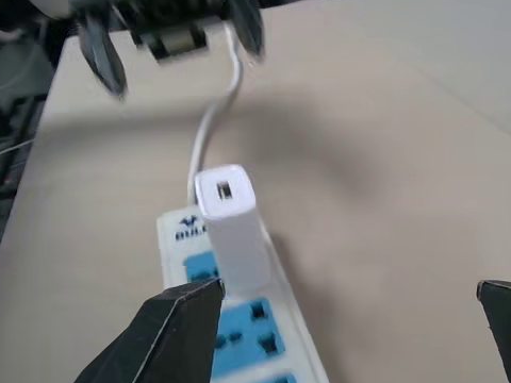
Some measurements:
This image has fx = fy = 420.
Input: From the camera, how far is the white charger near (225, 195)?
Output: Close to 18.6 centimeters.
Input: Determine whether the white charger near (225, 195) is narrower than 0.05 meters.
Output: Yes
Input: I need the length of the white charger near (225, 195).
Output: Roughly 6.2 centimeters at its longest.
